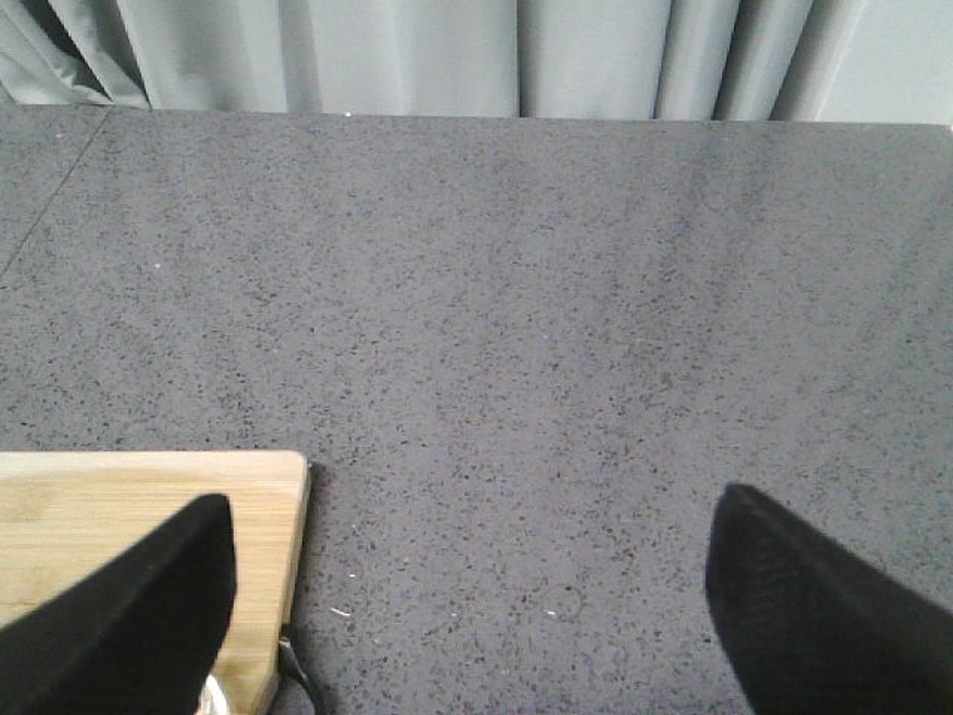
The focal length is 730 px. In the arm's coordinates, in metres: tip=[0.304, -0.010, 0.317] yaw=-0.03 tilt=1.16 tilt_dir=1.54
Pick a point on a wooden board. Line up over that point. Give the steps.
Wooden board: pixel (75, 507)
Spot straight below the gripper: below the picture
Offset right in the picture ≈ -0.179 m
Offset up in the picture ≈ 0.124 m
Picture right, in the arm's axes = (cos(yaw), sin(yaw)) = (cos(-0.03), sin(-0.03)) = (1.000, -0.030)
Picture up, in the arm's axes = (-sin(yaw), cos(yaw)) = (0.030, 1.000)
Move = offset right · picture right + offset up · picture up = -0.179 · (1.000, -0.030) + 0.124 · (0.030, 1.000) = (-0.175, 0.129) m
New position = tip + move = (0.304, -0.010) + (-0.175, 0.129) = (0.129, 0.119) m
Length of the move = √((-0.175)² + 0.129²) = 0.217 m
Already lined up (within 0.02 m)? 0.217 ≥ 0.02, so no
